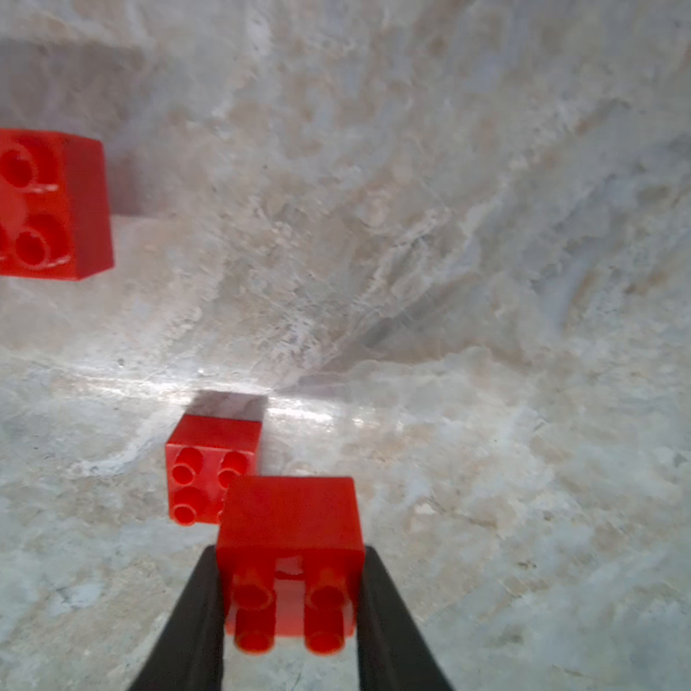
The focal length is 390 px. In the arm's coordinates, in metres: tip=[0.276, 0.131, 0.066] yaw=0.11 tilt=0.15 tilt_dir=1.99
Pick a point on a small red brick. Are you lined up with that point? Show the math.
Small red brick: pixel (290, 519)
Where the gripper would land: (303, 567)
Gap right in the image ≈ -0.003 m
Gap up in the image ≈ 0.016 m
Image right, in the arm's axes = (cos(yaw), sin(yaw)) = (cos(0.11), sin(0.11)) = (0.994, 0.110)
Image up, in the arm's axes = (-sin(yaw), cos(yaw)) = (-0.110, 0.994)
Move = gap right × image right + gap up × image up = -0.003 × (0.994, 0.110) + 0.016 × (-0.110, 0.994) = (-0.005, 0.016) m
Target = tip + move = (0.276, 0.131) + (-0.005, 0.016) = (0.271, 0.147) m
Distance to move = √((-0.005)² + 0.016²) = 0.017 m
Lined up (within 0.02 m)? 0.017 < 0.02, so yes
